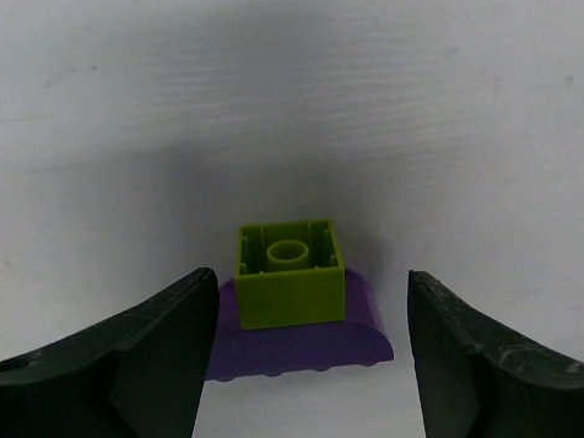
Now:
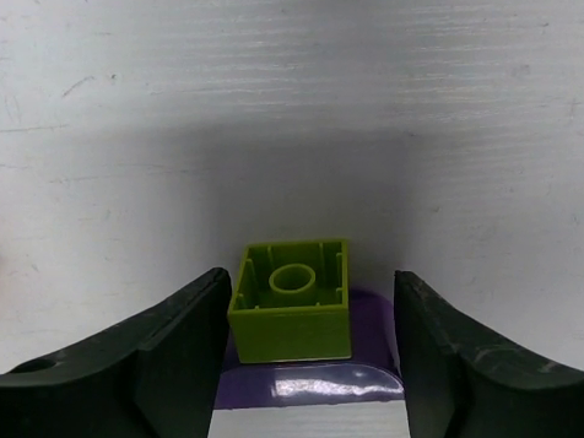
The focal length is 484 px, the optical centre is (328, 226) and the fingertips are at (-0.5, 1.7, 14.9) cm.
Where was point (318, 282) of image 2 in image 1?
[310, 254]
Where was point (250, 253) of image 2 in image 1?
[244, 232]
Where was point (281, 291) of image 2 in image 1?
[279, 261]
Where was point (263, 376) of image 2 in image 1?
[262, 341]
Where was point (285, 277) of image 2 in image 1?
[280, 250]
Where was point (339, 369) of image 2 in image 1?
[334, 330]
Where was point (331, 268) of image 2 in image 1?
[319, 243]
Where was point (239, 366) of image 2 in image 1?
[240, 333]
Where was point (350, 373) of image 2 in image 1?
[344, 333]
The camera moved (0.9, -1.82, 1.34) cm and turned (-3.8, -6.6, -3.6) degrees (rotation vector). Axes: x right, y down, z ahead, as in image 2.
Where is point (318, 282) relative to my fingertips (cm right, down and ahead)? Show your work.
Same point in image 1: (310, 254)
Lens distortion: small
With the camera's turn undone = (310, 254) rotated by (3.8, 6.6, 3.6) degrees = (365, 222)
Parallax in y = 222 - 282 = -60 px
Pixels from centre = 222 - 226 = -4 px
Depth = (focal length * move down - pixels from centre * move ahead) / parallax = (484 * (-1.82) - (-4) * 1.34) / (-60) = (-880.88 - (-5.36)) / (-60) = -875.52 / (-60) = 14.6 cm
Right of the camera = (x - centre x) * depth / focal length = (318 - 328) * 14.6 / 484 = -0.3 cm
Down from the camera = (y - centre y) * depth / focal length = (282 - 226) * 14.6 / 484 = 1.7 cm
Offset = (right, down, depth) - fingertips = (-0.3, 1.7, 14.6) - (-0.5, 1.7, 14.9) = (0.2, 0.0, -0.3) cm
Between the fingers? yes
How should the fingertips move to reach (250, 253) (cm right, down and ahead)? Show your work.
Same point in image 1: (244, 232)
Lens distortion: small
With the camera's turn undone = (244, 232) rotated by (3.8, 6.6, 3.6) degrees = (301, 197)
Parallax in y = 197 - 253 = -56 px
Pixels from centre = 197 - 226 = -29 px
Depth = (focal length * move down - pixels from centre * move ahead) / parallax = (484 * (-1.82) - (-29) * 1.34) / (-56) = (-880.88 - (-38.86)) / (-56) = -842.02 / (-56) = 15.0 cm
Right of the camera = (x - centre x) * depth / focal length = (250 - 328) * 15.0 / 484 = -2.4 cm
Down from the camera = (y - centre y) * depth / focal length = (253 - 226) * 15.0 / 484 = 0.8 cm
Offset = (right, down, depth) - fingertips = (-2.4, 0.8, 15.0) - (-0.5, 1.7, 14.9) = (-1.9, -0.9, 0.1) cm
Between the fingers? maybe
